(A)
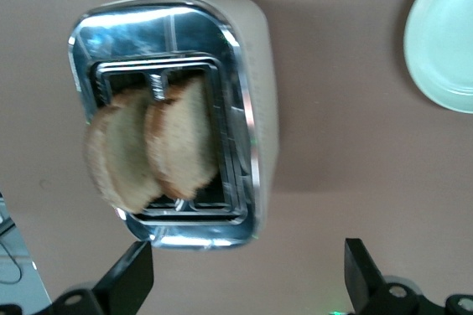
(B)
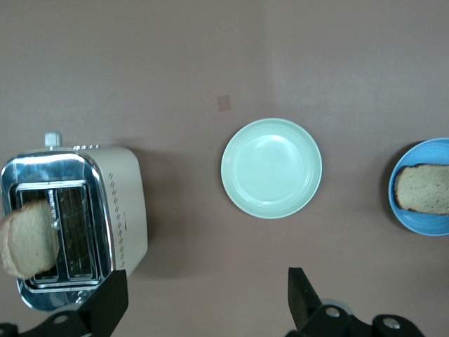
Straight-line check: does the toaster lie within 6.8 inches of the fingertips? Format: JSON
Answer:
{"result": false}
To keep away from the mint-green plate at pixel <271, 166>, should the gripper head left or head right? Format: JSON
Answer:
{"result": "left"}
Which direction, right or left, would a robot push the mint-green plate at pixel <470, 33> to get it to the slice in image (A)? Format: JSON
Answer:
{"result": "left"}
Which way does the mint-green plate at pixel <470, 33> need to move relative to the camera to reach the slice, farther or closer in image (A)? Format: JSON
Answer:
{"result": "closer"}
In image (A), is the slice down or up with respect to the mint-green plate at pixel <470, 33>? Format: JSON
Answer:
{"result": "down"}
